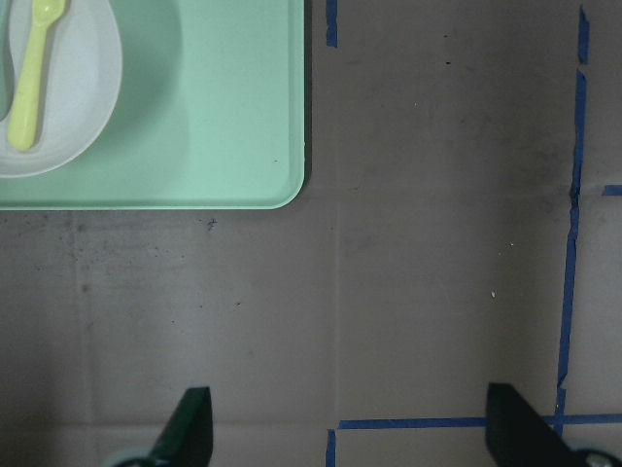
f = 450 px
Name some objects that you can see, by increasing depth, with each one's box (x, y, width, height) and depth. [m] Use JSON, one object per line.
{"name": "yellow plastic fork", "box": [8, 0, 59, 151], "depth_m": 0.402}
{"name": "pale teal utensil", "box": [0, 0, 15, 120], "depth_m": 0.406}
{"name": "white plate", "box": [0, 0, 122, 178], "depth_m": 0.409}
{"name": "light green tray", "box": [0, 0, 304, 209], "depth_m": 0.417}

